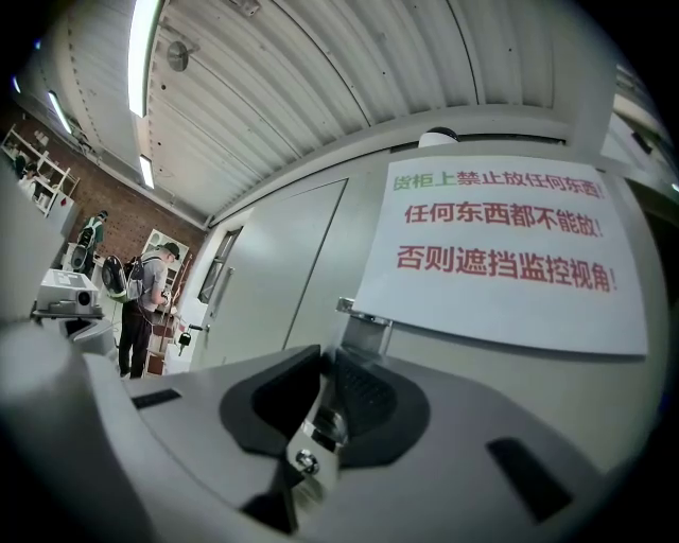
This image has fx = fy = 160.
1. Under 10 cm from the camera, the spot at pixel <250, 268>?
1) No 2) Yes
1) No
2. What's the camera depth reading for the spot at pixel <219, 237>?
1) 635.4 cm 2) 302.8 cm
2) 302.8 cm
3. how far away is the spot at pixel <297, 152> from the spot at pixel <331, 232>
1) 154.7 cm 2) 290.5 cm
1) 154.7 cm
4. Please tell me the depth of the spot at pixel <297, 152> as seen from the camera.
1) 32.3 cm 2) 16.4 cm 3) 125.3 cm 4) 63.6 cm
3) 125.3 cm
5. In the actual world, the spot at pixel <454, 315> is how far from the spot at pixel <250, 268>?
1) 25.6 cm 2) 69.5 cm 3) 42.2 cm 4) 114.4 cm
1) 25.6 cm
